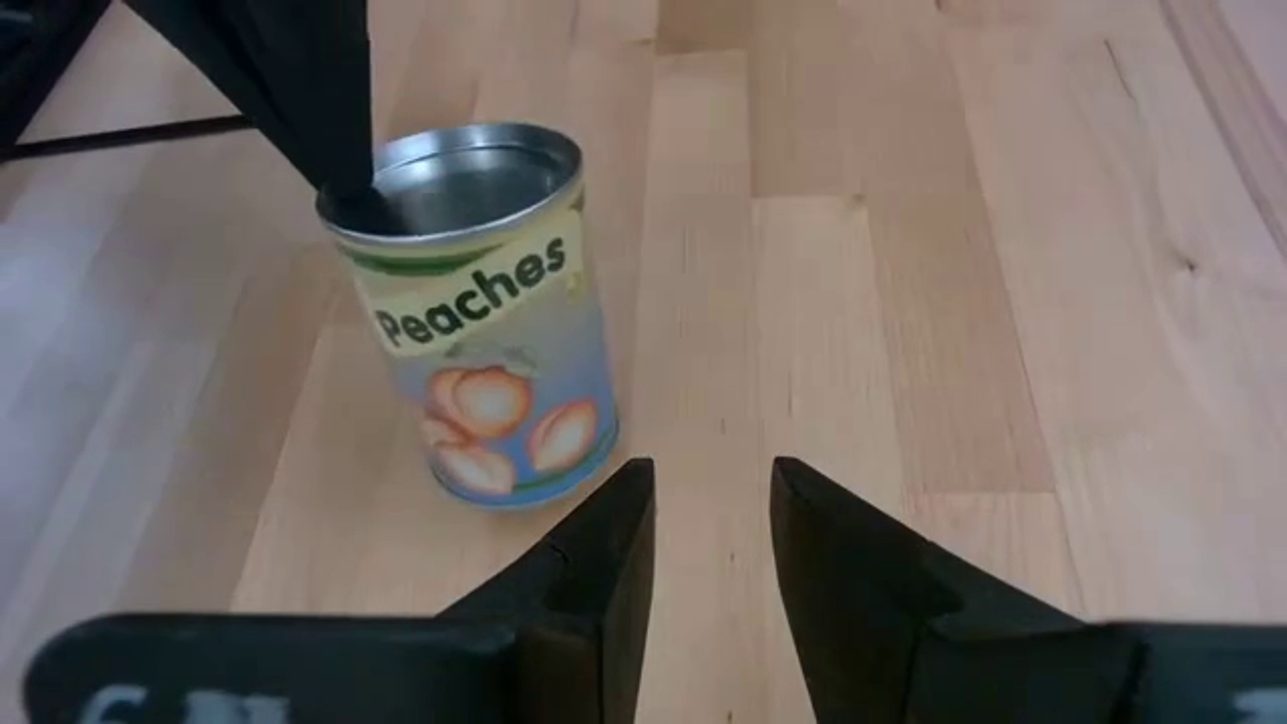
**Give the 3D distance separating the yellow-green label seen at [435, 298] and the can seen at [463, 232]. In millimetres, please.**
19 mm

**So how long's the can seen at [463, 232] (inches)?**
4.5 in

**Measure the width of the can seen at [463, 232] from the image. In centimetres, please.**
5.9 cm

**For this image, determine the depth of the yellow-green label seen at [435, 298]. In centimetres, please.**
15.6 cm

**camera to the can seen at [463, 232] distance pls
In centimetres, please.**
14.6 cm

